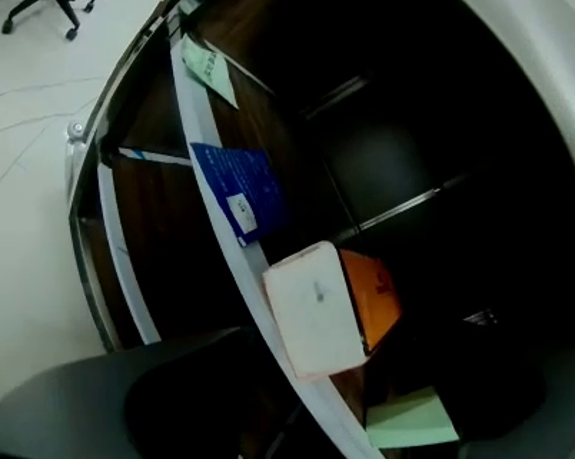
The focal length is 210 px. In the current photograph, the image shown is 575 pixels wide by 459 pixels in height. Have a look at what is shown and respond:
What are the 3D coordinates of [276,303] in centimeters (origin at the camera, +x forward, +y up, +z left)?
(16.9, -5.9, 1.0)

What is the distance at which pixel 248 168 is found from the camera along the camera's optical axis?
22.8 centimetres

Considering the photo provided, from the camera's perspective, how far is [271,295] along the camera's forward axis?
0.173 m

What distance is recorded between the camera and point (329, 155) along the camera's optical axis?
0.555 metres

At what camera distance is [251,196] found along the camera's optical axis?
0.699 feet

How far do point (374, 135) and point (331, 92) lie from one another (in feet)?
0.562

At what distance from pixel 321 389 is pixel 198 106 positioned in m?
0.309

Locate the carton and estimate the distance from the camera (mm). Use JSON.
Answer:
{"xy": [321, 309], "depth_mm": 147}

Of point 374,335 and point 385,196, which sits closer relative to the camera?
point 374,335

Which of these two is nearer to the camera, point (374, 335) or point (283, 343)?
point (374, 335)

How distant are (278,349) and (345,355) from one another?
6.8 cm

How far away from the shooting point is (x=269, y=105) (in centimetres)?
39.1

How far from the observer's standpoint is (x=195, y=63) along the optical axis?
0.228 meters

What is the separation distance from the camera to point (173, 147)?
513 millimetres

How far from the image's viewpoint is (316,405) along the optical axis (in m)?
0.172

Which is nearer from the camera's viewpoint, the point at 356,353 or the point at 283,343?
the point at 356,353

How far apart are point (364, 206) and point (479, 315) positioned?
16.80 inches

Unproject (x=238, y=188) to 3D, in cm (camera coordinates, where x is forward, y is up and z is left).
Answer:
(20.3, 3.8, 4.6)
